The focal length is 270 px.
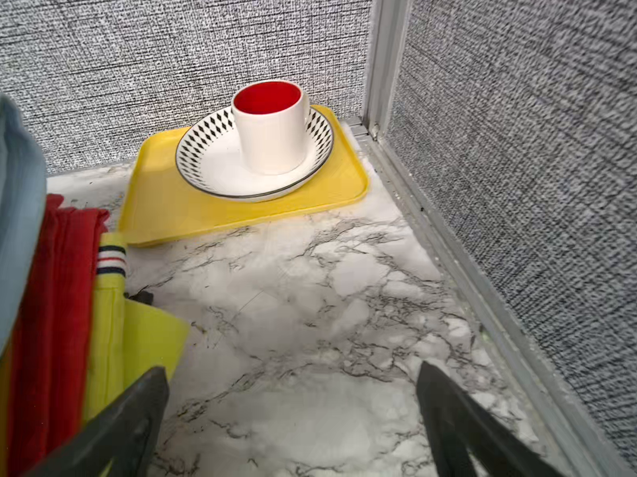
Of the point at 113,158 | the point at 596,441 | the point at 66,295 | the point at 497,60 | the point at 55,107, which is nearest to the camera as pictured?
the point at 66,295

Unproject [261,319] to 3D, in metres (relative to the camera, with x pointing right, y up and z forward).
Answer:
(-0.054, -0.069, 0.242)

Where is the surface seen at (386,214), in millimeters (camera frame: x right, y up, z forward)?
(77, 27, 319)

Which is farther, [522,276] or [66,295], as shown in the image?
[522,276]

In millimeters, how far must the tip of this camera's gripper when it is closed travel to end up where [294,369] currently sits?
133

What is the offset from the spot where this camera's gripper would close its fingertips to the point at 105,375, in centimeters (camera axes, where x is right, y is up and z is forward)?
(-11.0, -2.3, 4.3)

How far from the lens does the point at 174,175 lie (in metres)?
0.36

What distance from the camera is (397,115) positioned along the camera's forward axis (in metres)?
0.43

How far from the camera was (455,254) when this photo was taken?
0.31 m

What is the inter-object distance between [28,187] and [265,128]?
0.672ft

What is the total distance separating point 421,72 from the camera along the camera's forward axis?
36.2 centimetres

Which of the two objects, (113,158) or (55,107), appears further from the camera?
(113,158)

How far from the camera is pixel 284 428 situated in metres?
0.20

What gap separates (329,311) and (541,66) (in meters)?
0.25

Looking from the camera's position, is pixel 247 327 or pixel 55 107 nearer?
pixel 247 327

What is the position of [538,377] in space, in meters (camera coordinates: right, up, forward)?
(0.178, -0.106, 0.239)

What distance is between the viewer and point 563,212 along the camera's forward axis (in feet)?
0.76

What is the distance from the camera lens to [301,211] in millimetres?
311

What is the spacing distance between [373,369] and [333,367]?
31 millimetres

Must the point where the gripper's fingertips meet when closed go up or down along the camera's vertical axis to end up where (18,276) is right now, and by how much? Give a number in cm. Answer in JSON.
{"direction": "up", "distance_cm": 3.1}

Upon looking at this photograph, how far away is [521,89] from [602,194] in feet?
0.34

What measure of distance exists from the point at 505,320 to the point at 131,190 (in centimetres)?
45.0

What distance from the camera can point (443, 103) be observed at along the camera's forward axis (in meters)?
0.34

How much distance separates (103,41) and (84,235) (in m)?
0.28

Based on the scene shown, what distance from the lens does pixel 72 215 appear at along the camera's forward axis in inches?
6.61

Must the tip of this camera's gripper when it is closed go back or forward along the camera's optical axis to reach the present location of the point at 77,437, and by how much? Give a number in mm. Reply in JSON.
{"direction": "back", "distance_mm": 35}

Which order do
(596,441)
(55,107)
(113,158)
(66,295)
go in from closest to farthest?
(66,295) → (596,441) → (55,107) → (113,158)
